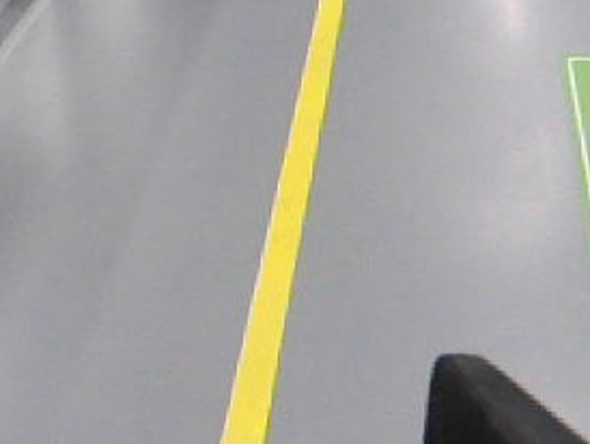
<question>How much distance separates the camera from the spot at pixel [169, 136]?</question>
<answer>~2.0m</answer>
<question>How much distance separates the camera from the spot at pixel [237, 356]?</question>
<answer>~1.6m</answer>
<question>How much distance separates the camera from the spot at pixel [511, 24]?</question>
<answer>~2.4m</answer>
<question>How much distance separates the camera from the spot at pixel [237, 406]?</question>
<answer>~1.5m</answer>
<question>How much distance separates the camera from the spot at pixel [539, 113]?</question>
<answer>~2.1m</answer>
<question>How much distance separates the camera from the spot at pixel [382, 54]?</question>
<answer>~2.3m</answer>
